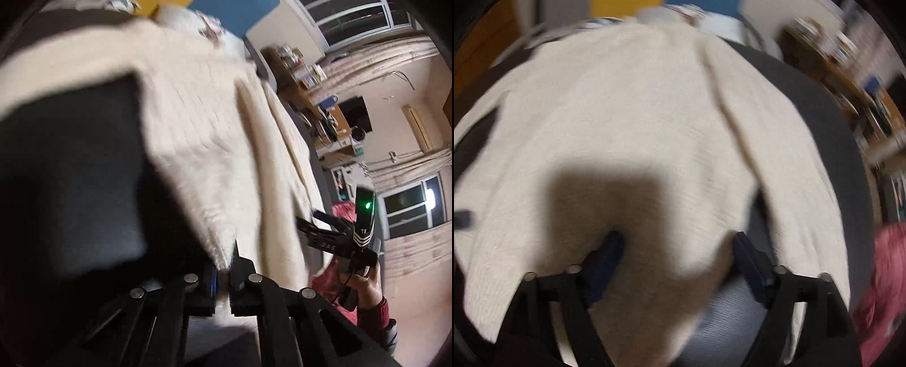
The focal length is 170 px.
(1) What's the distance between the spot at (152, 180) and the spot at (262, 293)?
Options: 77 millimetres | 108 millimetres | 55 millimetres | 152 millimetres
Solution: 108 millimetres
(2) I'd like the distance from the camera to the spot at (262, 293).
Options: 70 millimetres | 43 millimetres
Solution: 70 millimetres
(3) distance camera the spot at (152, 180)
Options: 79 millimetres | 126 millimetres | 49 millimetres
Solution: 126 millimetres
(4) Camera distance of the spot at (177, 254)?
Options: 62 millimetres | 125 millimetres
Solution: 125 millimetres
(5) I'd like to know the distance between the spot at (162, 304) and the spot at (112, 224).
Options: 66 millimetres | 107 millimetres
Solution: 66 millimetres
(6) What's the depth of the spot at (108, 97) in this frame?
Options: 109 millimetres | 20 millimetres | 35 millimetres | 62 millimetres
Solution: 109 millimetres
